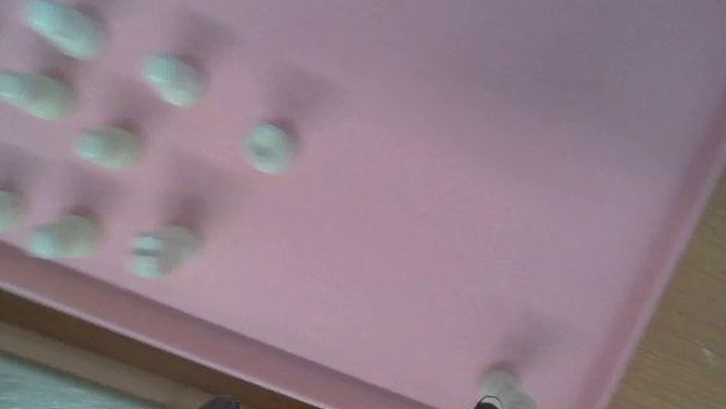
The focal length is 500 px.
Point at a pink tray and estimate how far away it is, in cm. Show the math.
Pixel: (517, 117)
Edge pixels: (28, 202), (704, 202)
Size in pixels = 704 - 28 = 676 px
Actual size ≈ 26.4 cm
Distance from the camera = focal length × actual size / size in pixels = 500 × 26.4 / 676 = 19.5 cm
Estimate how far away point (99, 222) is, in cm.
18.8
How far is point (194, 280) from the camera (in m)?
0.193
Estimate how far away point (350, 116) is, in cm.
19.0
